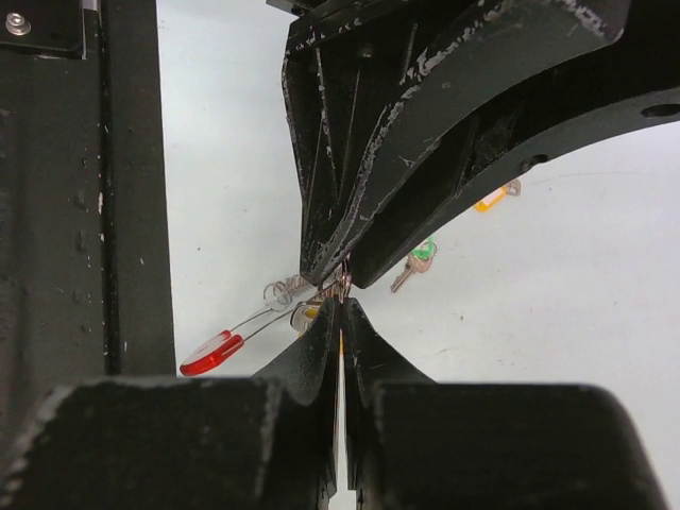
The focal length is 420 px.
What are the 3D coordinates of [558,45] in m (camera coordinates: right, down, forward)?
(0.037, -0.037, 0.071)

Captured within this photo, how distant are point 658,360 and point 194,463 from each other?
1.959 feet

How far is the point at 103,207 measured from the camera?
291 millimetres

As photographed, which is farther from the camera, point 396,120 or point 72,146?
point 72,146

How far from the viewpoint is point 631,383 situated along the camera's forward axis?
458 millimetres

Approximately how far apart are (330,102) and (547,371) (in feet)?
1.294

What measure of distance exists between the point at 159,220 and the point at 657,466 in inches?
22.05

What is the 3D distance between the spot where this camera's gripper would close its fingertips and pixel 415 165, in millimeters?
61

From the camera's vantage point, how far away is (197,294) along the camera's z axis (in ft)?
0.993

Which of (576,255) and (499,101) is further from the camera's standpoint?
(576,255)

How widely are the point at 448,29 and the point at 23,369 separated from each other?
30.3cm

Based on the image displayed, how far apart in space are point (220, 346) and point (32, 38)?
0.819 feet

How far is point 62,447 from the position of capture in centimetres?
3.1

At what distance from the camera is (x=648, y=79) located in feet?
0.273

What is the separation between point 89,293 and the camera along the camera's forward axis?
0.275 meters

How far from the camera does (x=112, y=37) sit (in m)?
0.316

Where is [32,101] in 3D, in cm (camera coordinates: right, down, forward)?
(-21.3, -10.7, 28.1)

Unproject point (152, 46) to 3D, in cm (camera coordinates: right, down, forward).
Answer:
(-15.3, -16.8, 32.6)

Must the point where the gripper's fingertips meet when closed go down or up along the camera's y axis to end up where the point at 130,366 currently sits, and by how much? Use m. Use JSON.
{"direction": "down", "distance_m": 0.057}

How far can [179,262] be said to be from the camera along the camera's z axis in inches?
11.88

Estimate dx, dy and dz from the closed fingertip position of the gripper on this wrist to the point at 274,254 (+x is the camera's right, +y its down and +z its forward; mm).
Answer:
(-54, -19, 180)

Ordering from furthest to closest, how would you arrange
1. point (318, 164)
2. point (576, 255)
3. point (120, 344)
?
point (576, 255) > point (120, 344) > point (318, 164)

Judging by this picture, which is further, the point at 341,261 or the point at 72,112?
the point at 72,112

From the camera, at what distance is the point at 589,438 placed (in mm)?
31

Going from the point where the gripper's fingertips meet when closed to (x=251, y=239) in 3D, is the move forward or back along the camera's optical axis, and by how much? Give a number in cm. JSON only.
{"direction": "forward", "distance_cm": 17.6}

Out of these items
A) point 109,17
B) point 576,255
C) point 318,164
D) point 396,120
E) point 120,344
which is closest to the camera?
point 396,120

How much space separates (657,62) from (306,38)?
83 millimetres
